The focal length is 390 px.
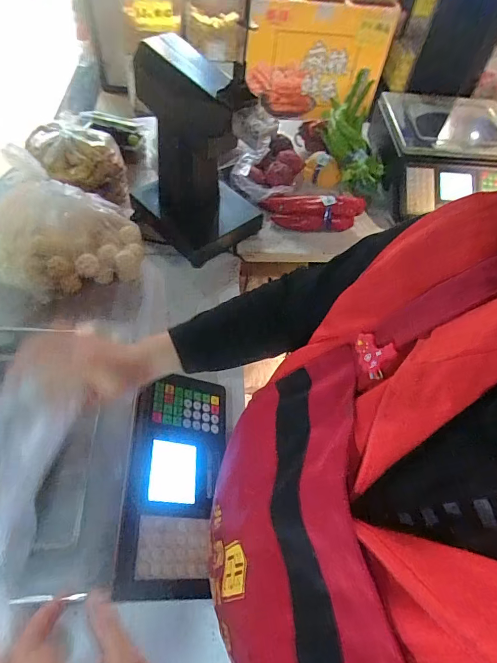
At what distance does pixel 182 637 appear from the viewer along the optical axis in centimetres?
53.6

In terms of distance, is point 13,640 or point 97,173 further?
point 97,173

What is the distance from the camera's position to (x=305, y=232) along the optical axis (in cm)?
97.7

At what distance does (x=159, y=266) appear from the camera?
896 mm

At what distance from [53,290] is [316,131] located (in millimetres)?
817

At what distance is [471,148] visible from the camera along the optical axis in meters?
0.969

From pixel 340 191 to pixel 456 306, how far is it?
889mm

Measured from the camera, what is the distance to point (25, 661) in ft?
0.863

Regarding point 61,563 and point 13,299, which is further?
point 13,299

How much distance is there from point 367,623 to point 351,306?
19.5 centimetres

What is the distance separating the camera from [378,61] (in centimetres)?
214.2

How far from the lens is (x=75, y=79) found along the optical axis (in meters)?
2.346

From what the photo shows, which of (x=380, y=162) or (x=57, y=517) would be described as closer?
(x=57, y=517)

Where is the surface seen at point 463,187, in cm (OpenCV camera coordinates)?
(53.7, -36.0, 98.3)

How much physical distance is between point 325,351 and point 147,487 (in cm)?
36.4

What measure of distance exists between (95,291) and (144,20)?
6.263 ft

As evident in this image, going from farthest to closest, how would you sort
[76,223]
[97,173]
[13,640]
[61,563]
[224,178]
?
1. [224,178]
2. [97,173]
3. [76,223]
4. [61,563]
5. [13,640]

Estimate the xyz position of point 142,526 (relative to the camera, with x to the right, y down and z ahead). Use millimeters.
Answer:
(-138, 252, 509)

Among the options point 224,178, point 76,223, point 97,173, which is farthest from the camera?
point 224,178

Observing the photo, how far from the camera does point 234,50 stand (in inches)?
86.23

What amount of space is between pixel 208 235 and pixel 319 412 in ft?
2.479

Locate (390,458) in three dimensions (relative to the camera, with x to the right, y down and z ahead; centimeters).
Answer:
(8.2, 7.3, 22.7)

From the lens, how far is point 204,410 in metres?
0.654
